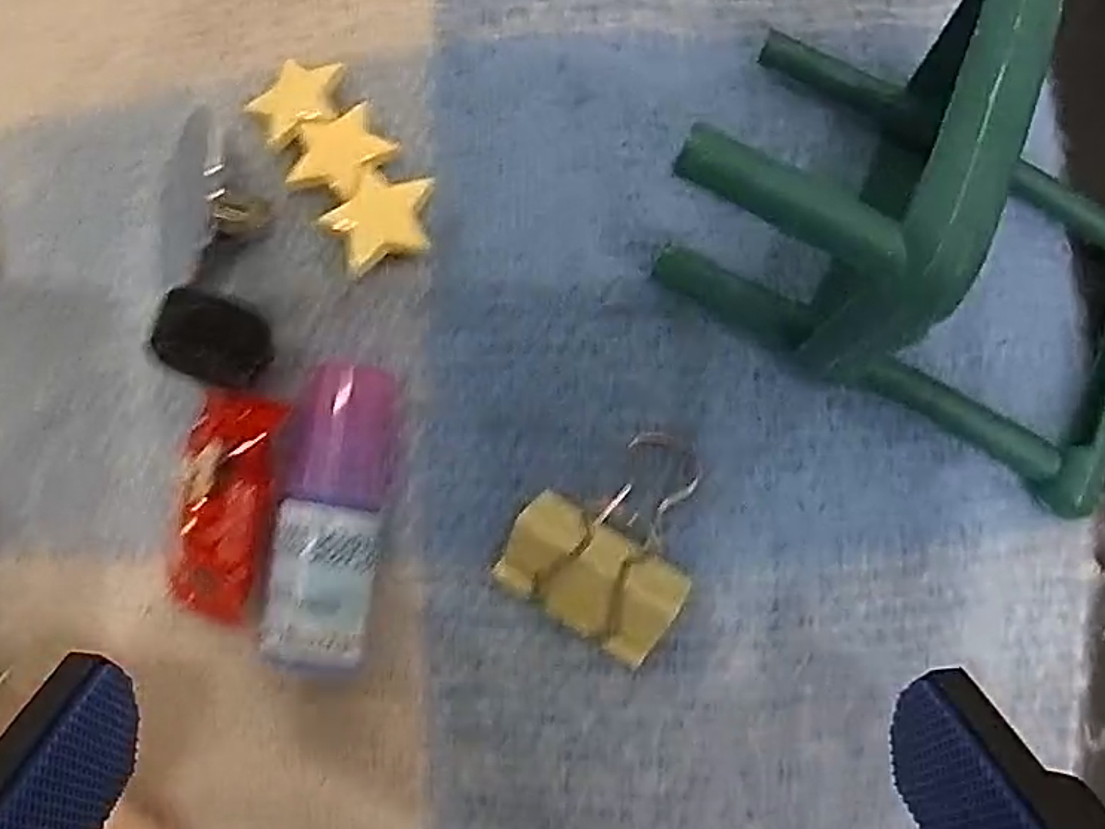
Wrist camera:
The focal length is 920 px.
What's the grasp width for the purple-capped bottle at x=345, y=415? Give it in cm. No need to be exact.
2 cm
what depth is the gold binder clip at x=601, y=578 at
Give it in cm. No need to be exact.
16 cm
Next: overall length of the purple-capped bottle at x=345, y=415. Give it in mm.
56 mm
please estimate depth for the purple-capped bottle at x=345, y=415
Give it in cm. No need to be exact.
16 cm
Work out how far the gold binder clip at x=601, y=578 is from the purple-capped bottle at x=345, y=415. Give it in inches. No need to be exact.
2 in
